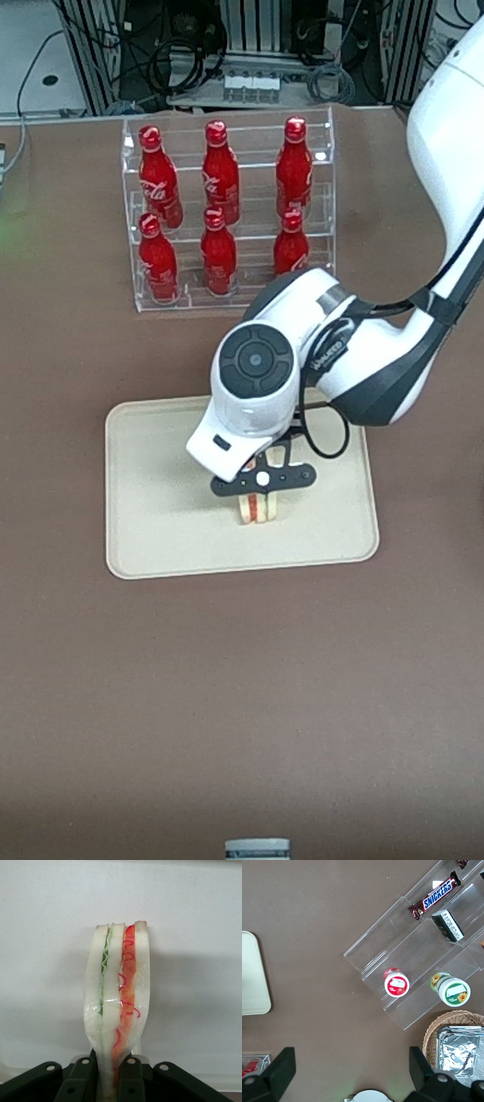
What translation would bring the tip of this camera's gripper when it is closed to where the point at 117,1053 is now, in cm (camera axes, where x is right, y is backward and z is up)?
(0.3, 4.1, 0.9)

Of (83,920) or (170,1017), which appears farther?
(170,1017)

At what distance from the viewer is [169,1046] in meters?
0.236

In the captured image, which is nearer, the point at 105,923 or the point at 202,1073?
the point at 105,923

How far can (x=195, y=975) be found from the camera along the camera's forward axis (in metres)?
0.209

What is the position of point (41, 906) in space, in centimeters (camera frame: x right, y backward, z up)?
(-7.7, -19.3, 7.3)

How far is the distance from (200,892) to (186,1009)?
12.3 cm

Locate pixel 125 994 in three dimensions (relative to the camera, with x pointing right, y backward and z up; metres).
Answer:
(0.003, -0.135, -0.009)

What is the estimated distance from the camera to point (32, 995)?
221 millimetres

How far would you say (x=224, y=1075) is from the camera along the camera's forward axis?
0.248 meters

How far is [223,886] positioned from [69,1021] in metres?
0.215

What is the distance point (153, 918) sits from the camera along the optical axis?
193mm

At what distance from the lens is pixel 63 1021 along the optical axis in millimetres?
230

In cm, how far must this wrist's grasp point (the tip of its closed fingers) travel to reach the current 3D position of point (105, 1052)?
4.2

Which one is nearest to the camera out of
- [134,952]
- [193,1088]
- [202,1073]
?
[193,1088]

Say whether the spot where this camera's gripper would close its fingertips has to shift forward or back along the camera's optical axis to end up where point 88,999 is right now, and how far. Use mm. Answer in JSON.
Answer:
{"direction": "back", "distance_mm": 27}

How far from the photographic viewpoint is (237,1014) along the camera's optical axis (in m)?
0.222

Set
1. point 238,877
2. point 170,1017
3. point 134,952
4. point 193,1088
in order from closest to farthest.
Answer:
point 193,1088 < point 134,952 < point 238,877 < point 170,1017

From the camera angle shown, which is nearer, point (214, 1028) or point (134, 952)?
point (134, 952)

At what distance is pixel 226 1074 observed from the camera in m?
0.247

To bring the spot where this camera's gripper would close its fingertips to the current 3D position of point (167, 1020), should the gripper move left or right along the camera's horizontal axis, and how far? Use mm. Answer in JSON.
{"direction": "right", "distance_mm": 59}

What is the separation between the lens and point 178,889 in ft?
0.606

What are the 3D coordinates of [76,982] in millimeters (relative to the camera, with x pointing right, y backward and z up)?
(-48, -215, -1)

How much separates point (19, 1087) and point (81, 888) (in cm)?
16.7

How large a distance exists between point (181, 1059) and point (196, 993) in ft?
0.292

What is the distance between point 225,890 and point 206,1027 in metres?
0.149
